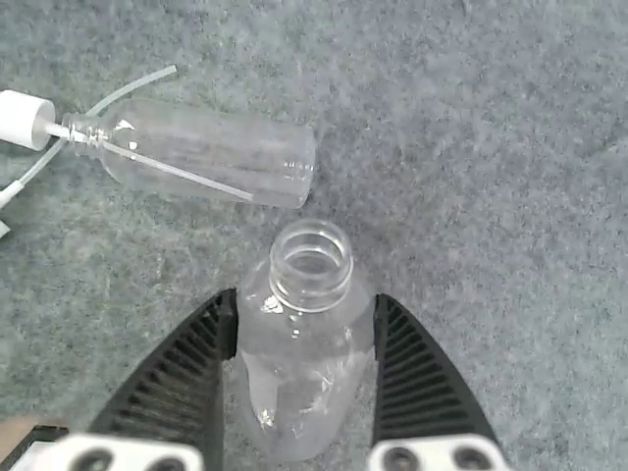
| the spot at pixel x=25, y=61 z distance from camera (centimeters) | 21.4 |
| the spot at pixel x=219, y=200 z distance from camera (centimeters) | 23.8 |
| the spot at pixel x=416, y=98 z distance from camera (centimeters) | 28.5 |
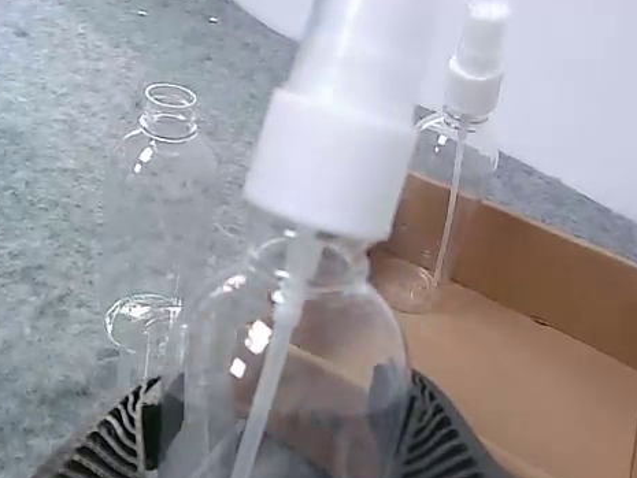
| the spot at pixel x=256, y=362 z distance from camera (centimeters) | 9.5 |
| the spot at pixel x=28, y=226 z distance from camera (centimeters) | 33.4 |
| the spot at pixel x=559, y=25 z distance from camera (centimeters) | 48.8 |
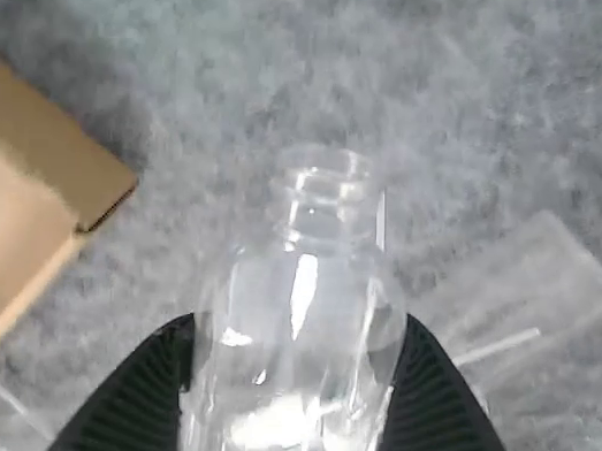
| the cardboard box at x=1, y=219 z distance from camera (centimeters) | 20.7 |
| the spot at pixel x=190, y=212 z distance from camera (centimeters) | 20.2 |
| the spot at pixel x=391, y=79 z distance from camera (centimeters) | 17.9 |
